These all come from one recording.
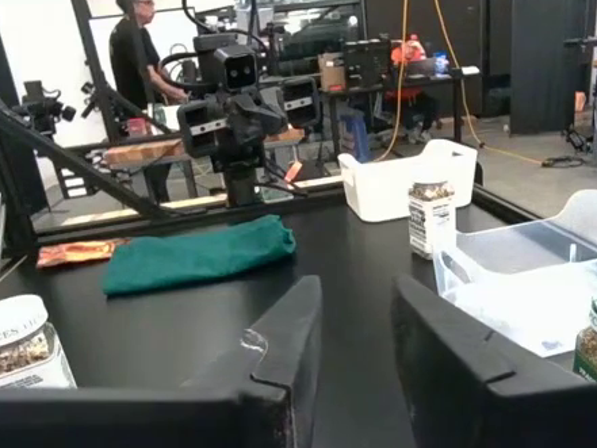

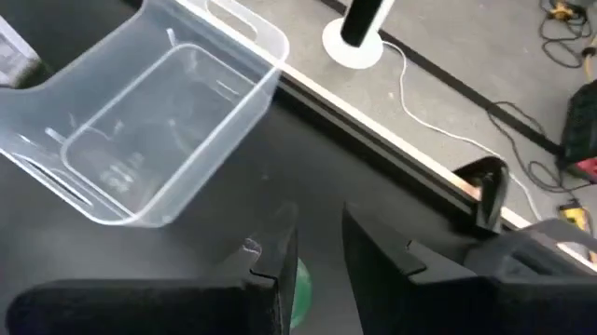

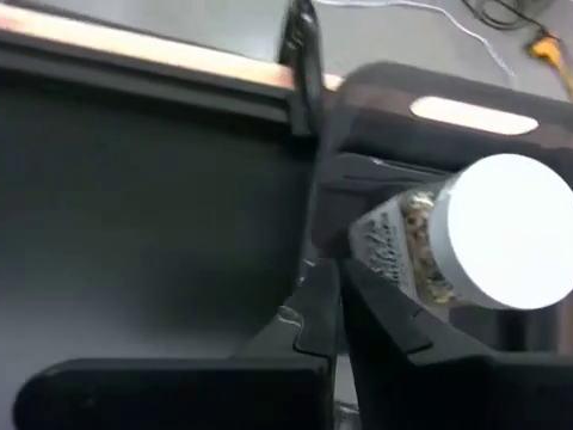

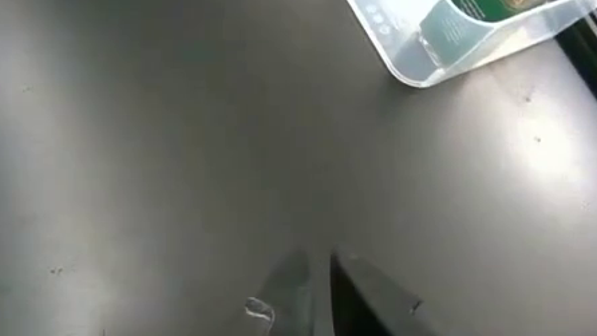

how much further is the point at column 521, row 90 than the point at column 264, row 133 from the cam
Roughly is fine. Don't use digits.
Seven centimetres.
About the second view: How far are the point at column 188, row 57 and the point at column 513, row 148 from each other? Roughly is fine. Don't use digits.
One hundred fifty-nine centimetres.
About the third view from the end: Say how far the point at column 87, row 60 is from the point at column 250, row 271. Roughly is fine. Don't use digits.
Twenty-seven centimetres.
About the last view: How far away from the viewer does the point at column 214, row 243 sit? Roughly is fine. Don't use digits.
Twenty-five centimetres.
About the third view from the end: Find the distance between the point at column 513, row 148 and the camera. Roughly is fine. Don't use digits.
One hundred forty-three centimetres.
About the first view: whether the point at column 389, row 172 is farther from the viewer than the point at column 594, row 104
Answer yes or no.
No.
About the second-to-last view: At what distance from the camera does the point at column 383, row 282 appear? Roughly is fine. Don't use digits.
Nine centimetres.
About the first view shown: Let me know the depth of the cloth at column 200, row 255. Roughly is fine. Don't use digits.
Fifty-nine centimetres.
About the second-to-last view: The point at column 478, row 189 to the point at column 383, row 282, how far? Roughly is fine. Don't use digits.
Four centimetres.
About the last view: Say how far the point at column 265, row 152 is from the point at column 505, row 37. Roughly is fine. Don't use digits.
Seventeen centimetres.
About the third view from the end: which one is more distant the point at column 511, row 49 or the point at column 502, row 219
The point at column 511, row 49.
